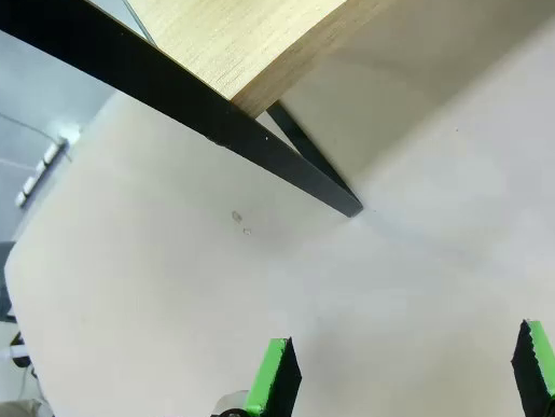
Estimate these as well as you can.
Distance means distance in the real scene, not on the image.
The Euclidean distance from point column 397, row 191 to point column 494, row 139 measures 76 millimeters.
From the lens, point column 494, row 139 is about 226 millimeters away.
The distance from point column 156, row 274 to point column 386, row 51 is 221 millimeters.
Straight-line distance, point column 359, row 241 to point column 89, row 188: 205 millimeters.
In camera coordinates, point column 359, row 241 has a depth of 236 millimeters.
